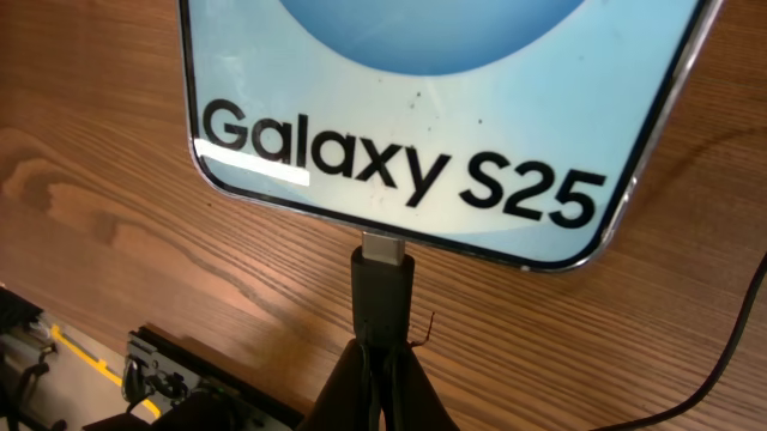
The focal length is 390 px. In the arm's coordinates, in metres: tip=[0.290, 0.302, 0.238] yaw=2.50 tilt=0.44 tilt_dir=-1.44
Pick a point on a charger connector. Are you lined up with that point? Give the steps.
Charger connector: at (382, 287)
Going straight down, the gripper lands at: (473, 223)
Offset right in the picture ≈ 0.003 m
Offset up in the picture ≈ 0.020 m, after correcting for the viewing angle (in raw pixels, the point is below the landing spot)
Picture right, in the arm's axes = (cos(yaw), sin(yaw)) = (cos(2.50), sin(2.50)) = (-0.801, 0.598)
Picture up, in the arm's axes = (-sin(yaw), cos(yaw)) = (-0.598, -0.801)
Move = offset right × picture right + offset up × picture up = 0.003 × (-0.801, 0.598) + 0.020 × (-0.598, -0.801) = (-0.014, -0.014) m
Goal = tip + move = (0.290, 0.302) + (-0.014, -0.014) = (0.276, 0.288) m
Distance to move = √((-0.014)² + (-0.014)²) = 0.01980 m
Lined up (within 0.02 m)? 0.01980 < 0.02, so yes
